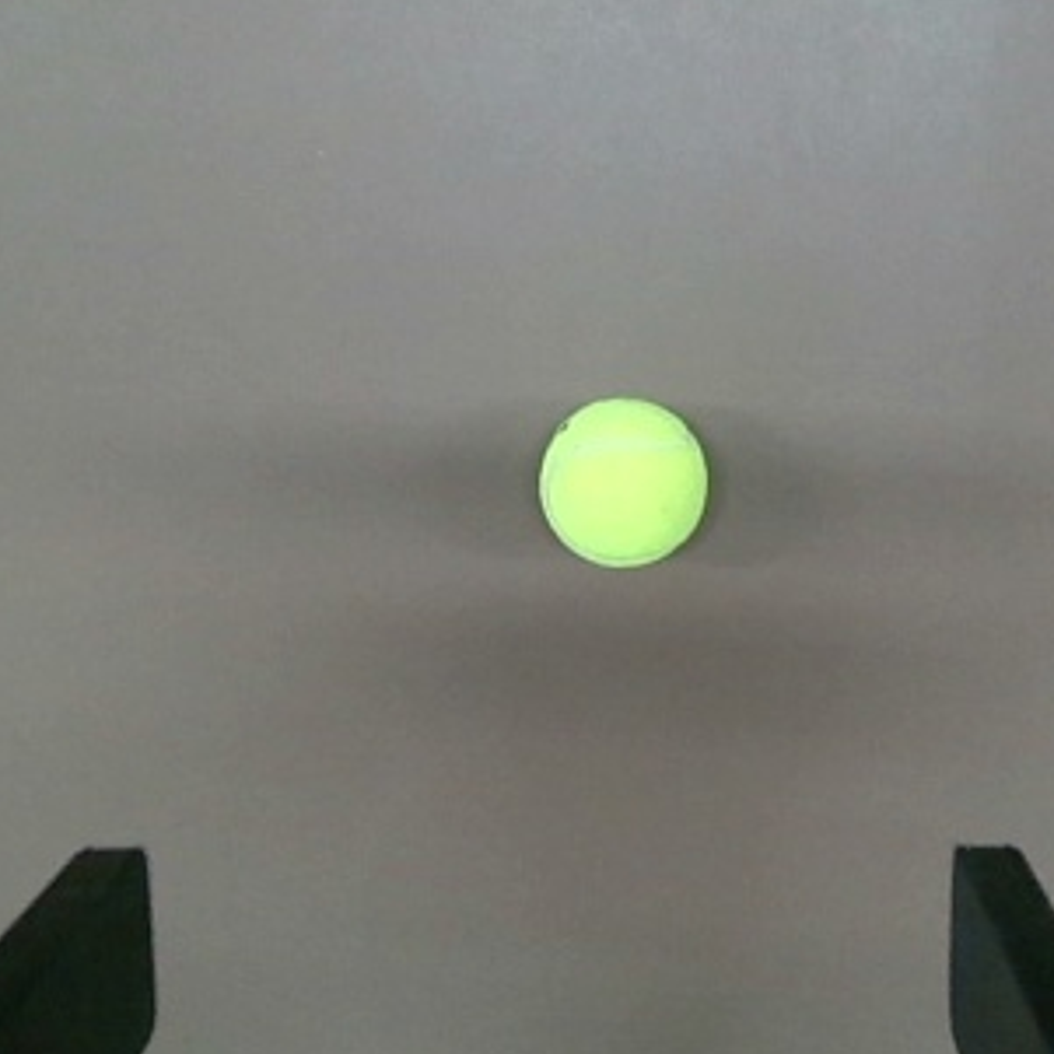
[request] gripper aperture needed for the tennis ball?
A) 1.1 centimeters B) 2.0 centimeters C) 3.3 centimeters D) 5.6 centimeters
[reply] D)
